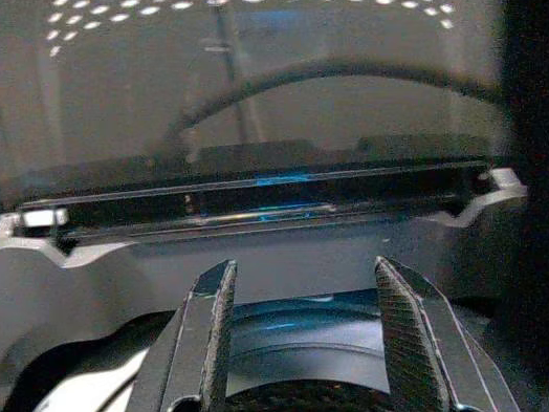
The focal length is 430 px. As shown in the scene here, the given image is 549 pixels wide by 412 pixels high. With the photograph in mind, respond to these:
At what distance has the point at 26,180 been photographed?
0.911ft

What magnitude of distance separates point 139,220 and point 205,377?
0.775ft

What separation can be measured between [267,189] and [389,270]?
0.665 feet

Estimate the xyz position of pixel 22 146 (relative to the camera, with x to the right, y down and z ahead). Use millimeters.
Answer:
(-164, -39, 270)

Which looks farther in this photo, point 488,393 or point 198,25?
point 198,25

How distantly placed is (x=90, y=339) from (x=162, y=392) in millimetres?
249

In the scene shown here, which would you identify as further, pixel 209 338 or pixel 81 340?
pixel 81 340

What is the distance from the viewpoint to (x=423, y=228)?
30.5cm

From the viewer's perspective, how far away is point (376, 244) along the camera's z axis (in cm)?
30.9

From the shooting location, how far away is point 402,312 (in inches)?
3.53

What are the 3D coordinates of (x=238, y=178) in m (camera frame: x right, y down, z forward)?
(-0.025, -0.019, 0.297)

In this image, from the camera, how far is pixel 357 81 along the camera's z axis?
0.305m

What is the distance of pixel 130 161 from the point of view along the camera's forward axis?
29.5 centimetres

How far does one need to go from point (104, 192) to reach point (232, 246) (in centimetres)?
9.2

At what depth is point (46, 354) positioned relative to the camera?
27.0 centimetres

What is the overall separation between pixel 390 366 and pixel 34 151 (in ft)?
0.873

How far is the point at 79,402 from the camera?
0.865 feet

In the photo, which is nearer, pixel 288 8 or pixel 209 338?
pixel 209 338

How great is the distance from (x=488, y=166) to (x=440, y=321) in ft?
0.890

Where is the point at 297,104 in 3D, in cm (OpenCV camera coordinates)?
(1.5, -7.1, 30.4)

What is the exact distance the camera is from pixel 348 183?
1.009ft
